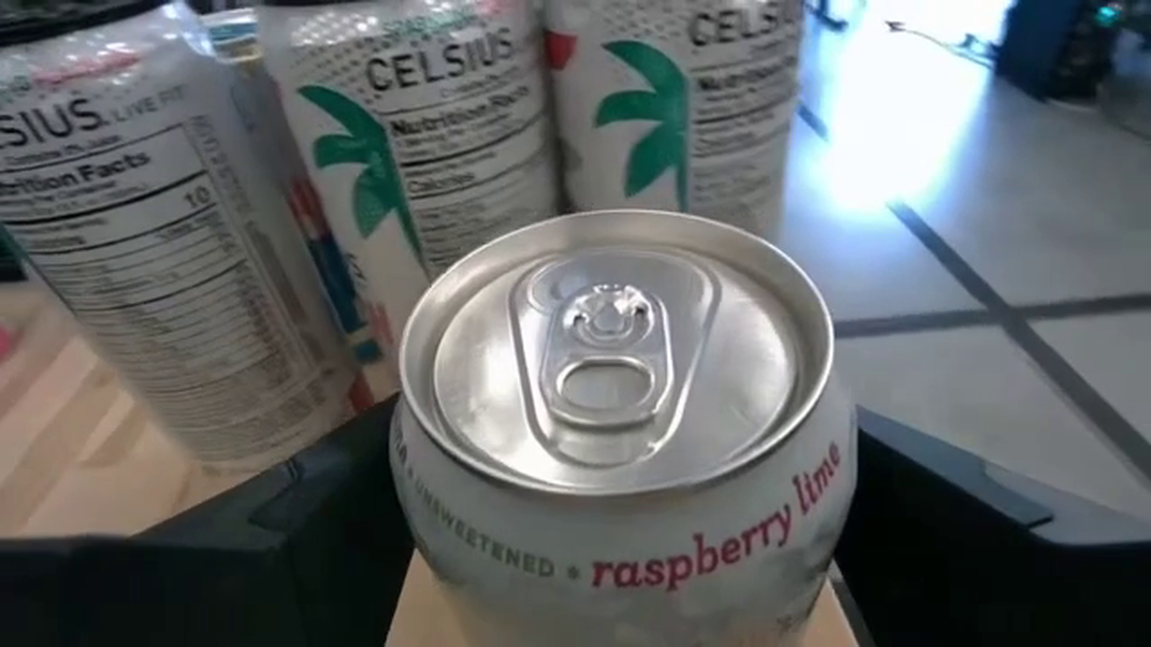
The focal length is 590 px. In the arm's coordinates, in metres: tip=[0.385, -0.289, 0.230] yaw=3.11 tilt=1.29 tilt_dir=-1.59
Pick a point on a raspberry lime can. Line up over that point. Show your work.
Raspberry lime can: pixel (619, 376)
Going straight down, the gripper lands at: (628, 422)
Gap right in the image ≈ -0.003 m
Gap up in the image ≈ -0.021 m (measured parallel to the ground, though from here the point appears above the landing spot)
Image right, in the arm's axes = (cos(yaw), sin(yaw)) = (cos(3.11), sin(3.11)) = (-1.000, 0.032)
Image up, in the arm's axes = (-sin(yaw), cos(yaw)) = (-0.032, -1.000)
Move = gap right × image right + gap up × image up = -0.003 × (-1.000, 0.032) + (-0.021) × (-0.032, -1.000) = (0.004, 0.021) m
New position = tip + move = (0.385, -0.289) + (0.004, 0.021) = (0.389, -0.268) m
Distance to move = √(0.004² + 0.021²) = 0.021 m
Lined up already (within 0.02 m)? 0.021 ≥ 0.02, so no
